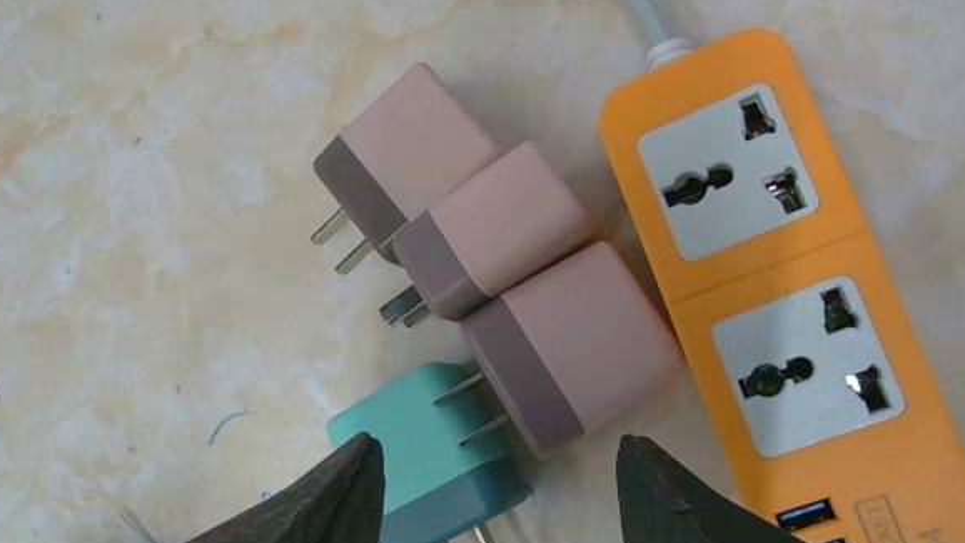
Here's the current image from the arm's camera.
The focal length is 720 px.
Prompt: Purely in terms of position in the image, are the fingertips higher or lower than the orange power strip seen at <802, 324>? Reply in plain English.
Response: In the image, the fingertips appear lower than the orange power strip seen at <802, 324>.

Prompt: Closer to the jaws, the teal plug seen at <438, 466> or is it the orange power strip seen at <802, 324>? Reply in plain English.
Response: Among the teal plug seen at <438, 466> and the orange power strip seen at <802, 324>, the end effector's fingertips are closer to the teal plug.

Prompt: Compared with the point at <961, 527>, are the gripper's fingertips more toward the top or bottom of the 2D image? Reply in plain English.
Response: The gripper's fingertips are closer to the top edge than the point at <961, 527>.

